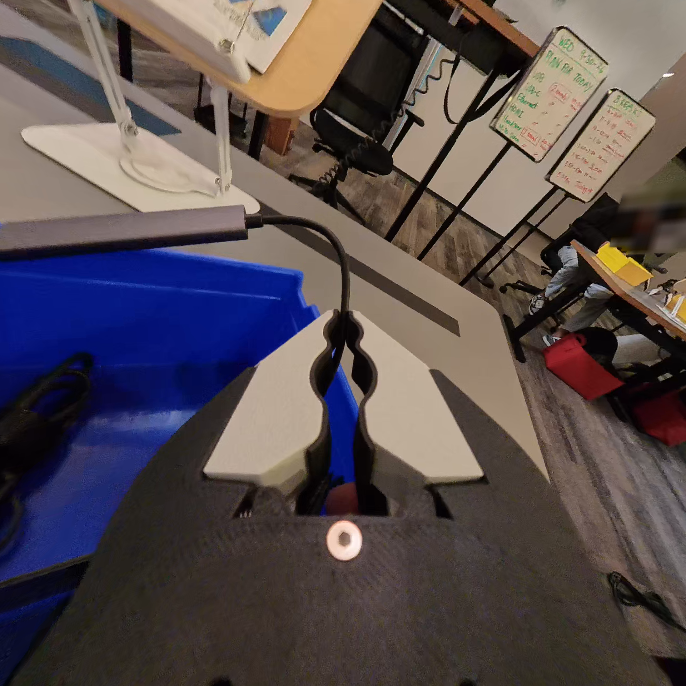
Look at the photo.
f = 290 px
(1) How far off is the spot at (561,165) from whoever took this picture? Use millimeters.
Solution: Around 1183 mm.
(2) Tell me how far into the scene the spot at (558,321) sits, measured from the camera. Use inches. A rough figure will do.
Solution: Around 118 in.
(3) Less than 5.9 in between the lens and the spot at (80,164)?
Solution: No.
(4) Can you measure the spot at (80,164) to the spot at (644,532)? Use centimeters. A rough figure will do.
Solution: Around 254 cm.
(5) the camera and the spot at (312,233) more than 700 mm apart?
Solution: No.
